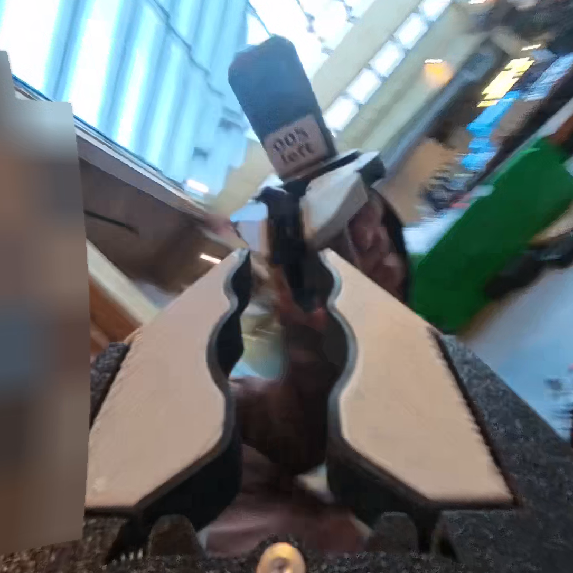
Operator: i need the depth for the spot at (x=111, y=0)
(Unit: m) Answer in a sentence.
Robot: Seen from the camera, the spot at (x=111, y=0) lies at a depth of 4.494 m.
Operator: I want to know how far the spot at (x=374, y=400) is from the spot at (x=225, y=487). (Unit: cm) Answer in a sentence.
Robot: The Euclidean distance from the spot at (x=374, y=400) to the spot at (x=225, y=487) measures 3.1 cm.
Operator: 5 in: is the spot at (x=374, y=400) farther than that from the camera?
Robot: No
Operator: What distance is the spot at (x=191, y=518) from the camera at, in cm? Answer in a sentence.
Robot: The spot at (x=191, y=518) lies at roughly 6.9 cm from the camera.
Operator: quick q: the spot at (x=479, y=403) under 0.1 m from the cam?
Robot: Yes
